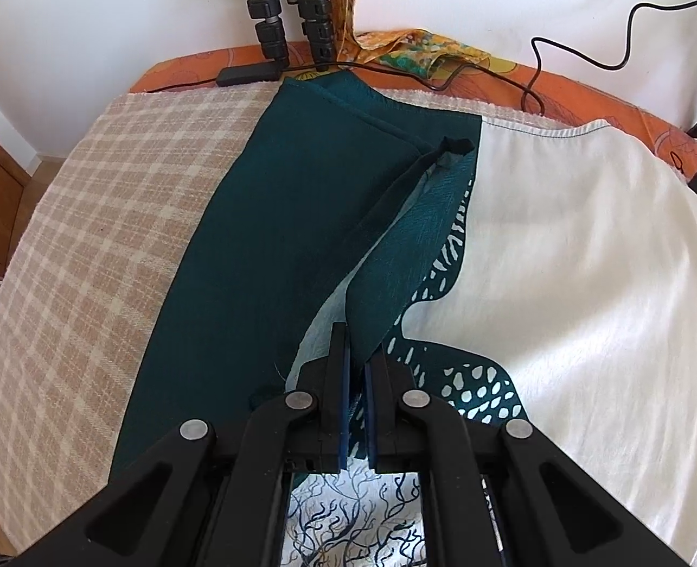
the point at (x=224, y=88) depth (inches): 10.2
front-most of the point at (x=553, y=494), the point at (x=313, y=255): point at (x=553, y=494)
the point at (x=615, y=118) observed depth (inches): 7.7
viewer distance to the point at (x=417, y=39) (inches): 9.0
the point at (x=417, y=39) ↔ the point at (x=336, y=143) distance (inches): 5.7
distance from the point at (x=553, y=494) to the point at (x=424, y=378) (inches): 3.7
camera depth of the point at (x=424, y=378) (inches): 5.6
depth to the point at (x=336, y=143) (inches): 7.6
